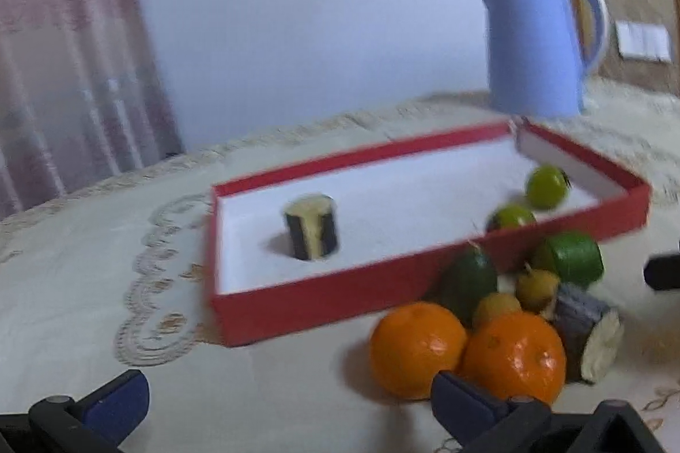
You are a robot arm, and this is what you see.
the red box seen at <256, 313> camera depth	8.8in
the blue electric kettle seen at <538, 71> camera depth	19.2in
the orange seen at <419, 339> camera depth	6.6in
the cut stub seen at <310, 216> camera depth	11.0in
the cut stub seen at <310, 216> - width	1.2in
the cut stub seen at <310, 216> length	1.7in
